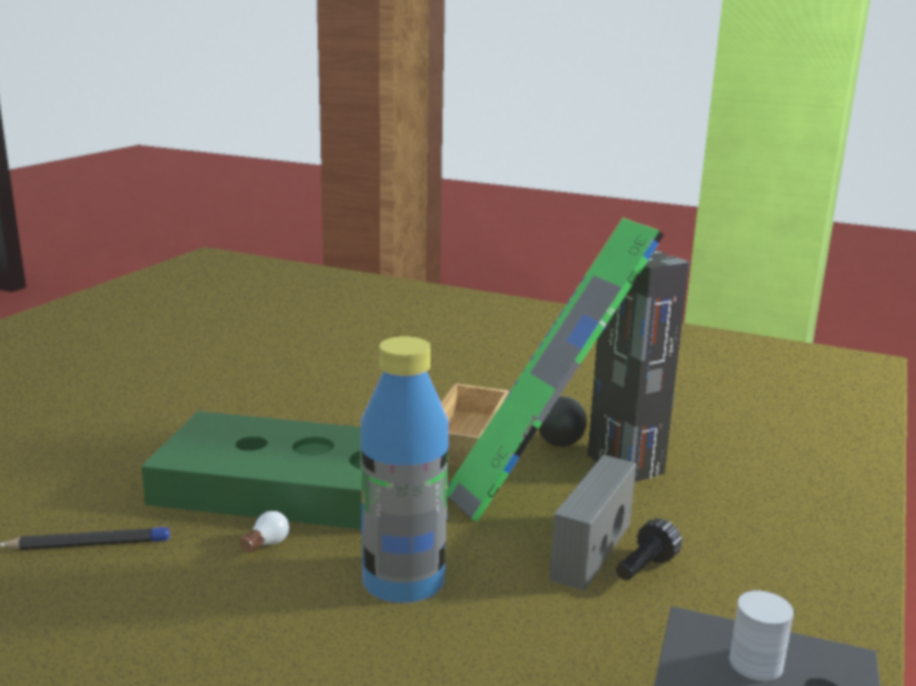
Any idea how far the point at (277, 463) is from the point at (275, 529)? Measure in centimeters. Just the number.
6
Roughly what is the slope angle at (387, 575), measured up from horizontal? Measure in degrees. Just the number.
89
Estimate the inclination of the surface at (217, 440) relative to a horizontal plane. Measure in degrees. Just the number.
0
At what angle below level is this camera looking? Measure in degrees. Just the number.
21
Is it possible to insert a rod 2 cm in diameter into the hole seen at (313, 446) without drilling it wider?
yes
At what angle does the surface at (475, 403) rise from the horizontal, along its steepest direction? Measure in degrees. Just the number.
90
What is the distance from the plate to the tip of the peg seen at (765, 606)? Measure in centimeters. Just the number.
3
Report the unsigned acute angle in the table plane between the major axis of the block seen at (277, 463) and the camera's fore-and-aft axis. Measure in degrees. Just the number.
81
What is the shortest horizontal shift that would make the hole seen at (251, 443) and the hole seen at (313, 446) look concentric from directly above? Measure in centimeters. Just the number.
5
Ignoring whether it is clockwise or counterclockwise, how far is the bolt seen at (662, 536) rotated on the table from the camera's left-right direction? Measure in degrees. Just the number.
52
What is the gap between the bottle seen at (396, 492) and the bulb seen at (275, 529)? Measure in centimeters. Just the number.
6
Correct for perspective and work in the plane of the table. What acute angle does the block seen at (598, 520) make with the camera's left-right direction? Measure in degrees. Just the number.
62
